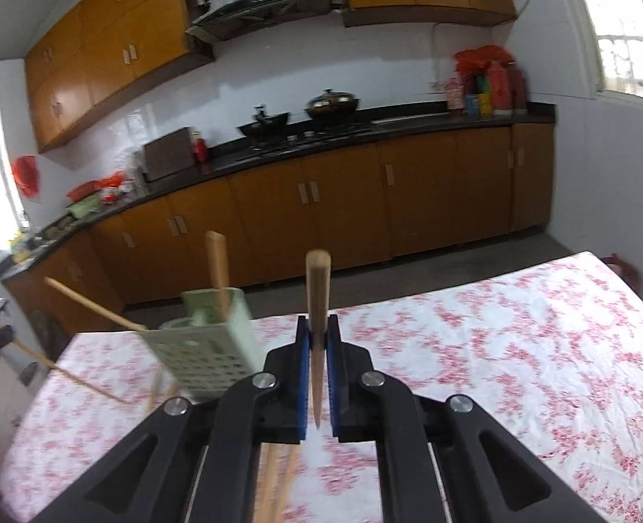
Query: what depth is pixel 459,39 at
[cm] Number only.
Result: 133.7
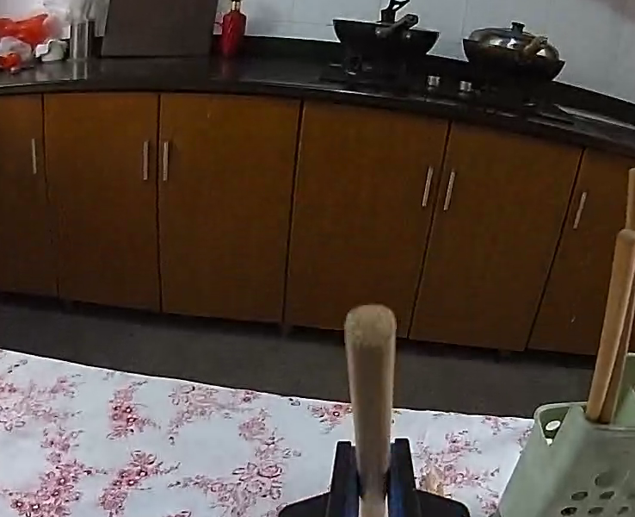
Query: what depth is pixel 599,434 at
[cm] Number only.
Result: 20.5
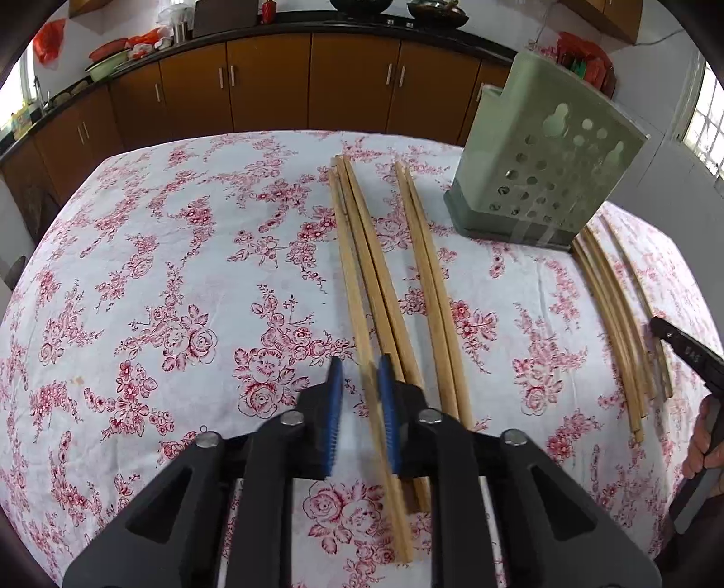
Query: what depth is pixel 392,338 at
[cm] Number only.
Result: 13.8
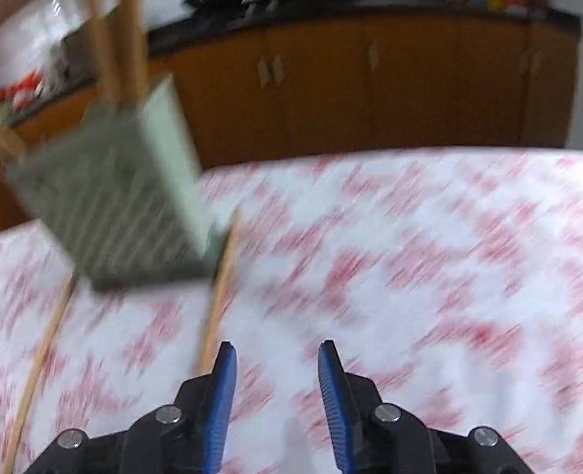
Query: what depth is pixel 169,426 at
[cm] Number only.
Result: 6.7
